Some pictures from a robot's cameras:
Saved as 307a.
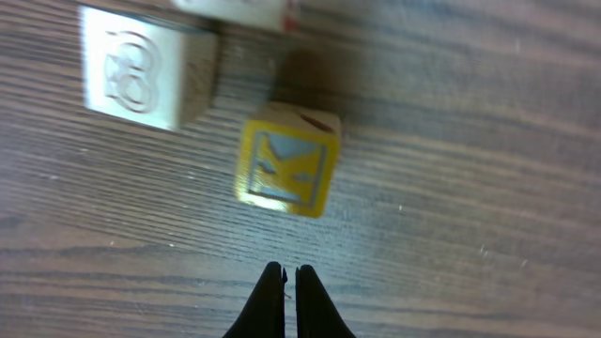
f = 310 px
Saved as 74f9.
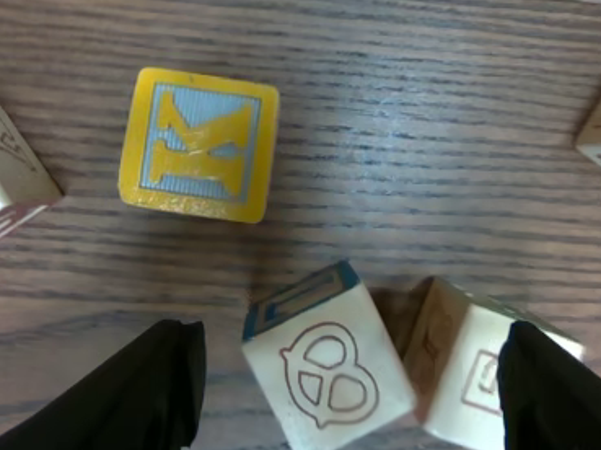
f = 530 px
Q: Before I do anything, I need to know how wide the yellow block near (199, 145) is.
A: ~3.1 centimeters.
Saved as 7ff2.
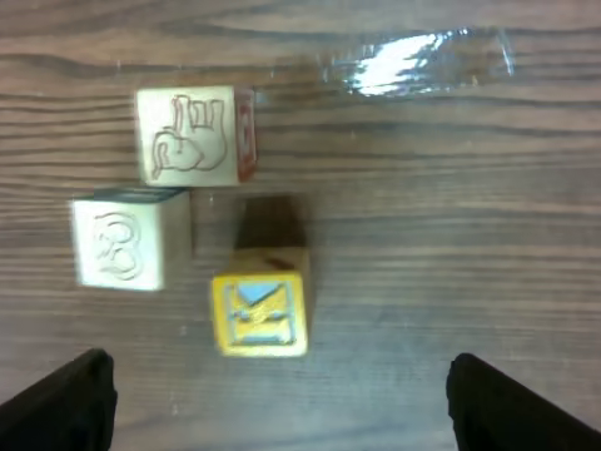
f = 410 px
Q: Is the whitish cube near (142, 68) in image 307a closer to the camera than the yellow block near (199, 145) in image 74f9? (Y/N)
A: Y.
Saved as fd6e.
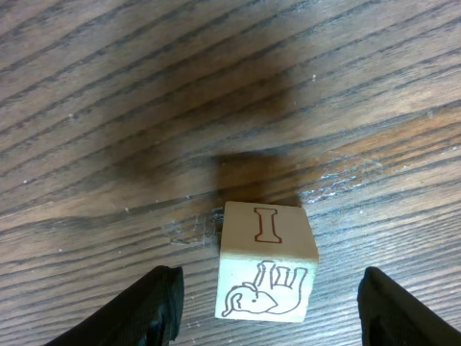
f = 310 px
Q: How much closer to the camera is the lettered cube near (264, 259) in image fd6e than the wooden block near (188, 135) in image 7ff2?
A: 3.0 centimeters.
